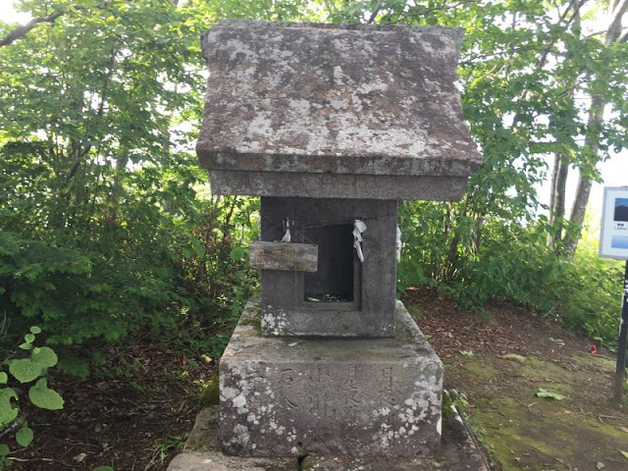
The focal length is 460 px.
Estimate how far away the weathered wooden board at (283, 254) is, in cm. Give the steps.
Opposite edges: (249, 254), (318, 258)
True size ~ 37.0 cm
Size in the image = sqrt((318 - 249)**2 + (258 - 254)**2) = 69 px
Distance from the camera = focal length * true size / size in the image = 460 * 37.0 / 69 = 246.7 cm
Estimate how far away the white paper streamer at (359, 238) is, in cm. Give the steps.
Opposite edges: (361, 220), (359, 260)
True size ~ 22.5 cm
Size in the image = sqrt((361 - 359)**2 + (260 - 220)**2) = 40 px
Distance from the camera = focal length * true size / size in the image = 460 * 22.5 / 40 = 258.8 cm
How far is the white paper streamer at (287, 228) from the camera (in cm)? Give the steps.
Opposite edges: (288, 217), (286, 242)
True size ~ 14.0 cm
Size in the image = sqrt((288 - 286)**2 + (242 - 217)**2) = 25 px
Distance from the camera = focal length * true size / size in the image = 460 * 14.0 / 25 = 257.6 cm
